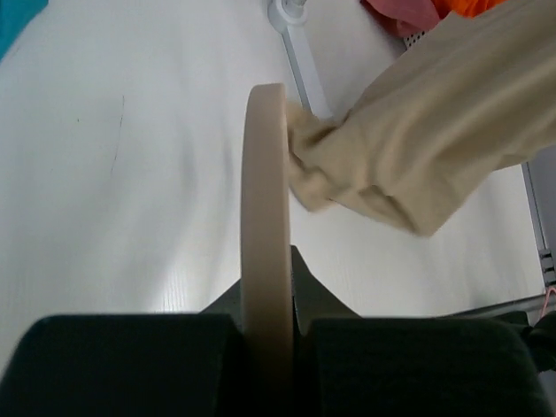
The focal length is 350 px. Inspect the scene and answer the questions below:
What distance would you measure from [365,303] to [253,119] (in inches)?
18.88

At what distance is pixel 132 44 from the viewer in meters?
0.432

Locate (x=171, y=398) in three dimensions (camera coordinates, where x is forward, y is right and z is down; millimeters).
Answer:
(30, -9, 16)

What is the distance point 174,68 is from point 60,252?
0.261 m

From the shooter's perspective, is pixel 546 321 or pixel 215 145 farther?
pixel 546 321

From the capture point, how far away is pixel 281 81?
516mm

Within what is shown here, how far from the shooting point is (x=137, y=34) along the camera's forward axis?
0.437 meters

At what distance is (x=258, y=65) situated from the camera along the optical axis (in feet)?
1.647

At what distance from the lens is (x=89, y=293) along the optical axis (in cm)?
36.8

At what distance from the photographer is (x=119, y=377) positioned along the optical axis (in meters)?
0.031

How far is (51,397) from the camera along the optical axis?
0.030 m

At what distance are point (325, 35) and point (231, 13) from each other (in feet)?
0.524

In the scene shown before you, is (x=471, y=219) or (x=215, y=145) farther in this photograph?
(x=471, y=219)

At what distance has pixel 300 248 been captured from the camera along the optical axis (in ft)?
1.575

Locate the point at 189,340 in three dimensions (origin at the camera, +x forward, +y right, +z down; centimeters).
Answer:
(3.3, -0.8, 1.3)

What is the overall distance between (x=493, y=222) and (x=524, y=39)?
1.384ft

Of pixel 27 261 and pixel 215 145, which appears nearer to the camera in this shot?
pixel 27 261

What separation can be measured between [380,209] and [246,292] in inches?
19.59

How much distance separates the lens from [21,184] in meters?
0.360

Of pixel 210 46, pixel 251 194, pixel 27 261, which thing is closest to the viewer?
pixel 251 194

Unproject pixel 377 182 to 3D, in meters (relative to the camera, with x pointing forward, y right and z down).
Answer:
(0.476, 0.138, -0.035)

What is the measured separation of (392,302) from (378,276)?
0.047 meters

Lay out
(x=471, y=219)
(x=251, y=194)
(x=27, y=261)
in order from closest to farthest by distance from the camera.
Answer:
(x=251, y=194) < (x=27, y=261) < (x=471, y=219)
